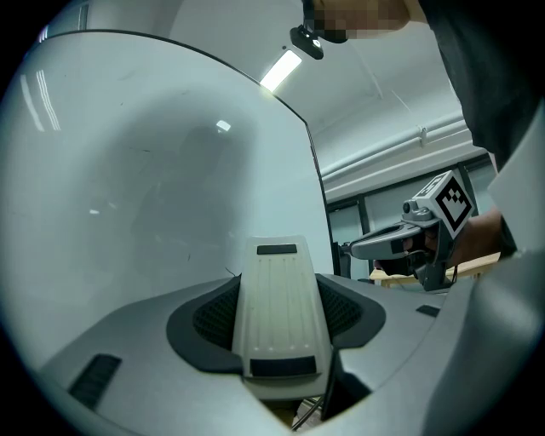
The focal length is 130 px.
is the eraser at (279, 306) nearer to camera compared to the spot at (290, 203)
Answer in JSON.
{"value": true}

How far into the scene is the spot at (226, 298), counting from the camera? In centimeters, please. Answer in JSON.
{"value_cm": 6.1}

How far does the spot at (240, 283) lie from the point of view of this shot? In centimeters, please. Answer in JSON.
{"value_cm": 7.6}

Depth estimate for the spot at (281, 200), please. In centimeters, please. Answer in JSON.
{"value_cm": 27.6}

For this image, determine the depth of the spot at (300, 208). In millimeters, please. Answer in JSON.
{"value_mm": 321}

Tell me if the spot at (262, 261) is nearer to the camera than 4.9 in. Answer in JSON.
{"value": true}

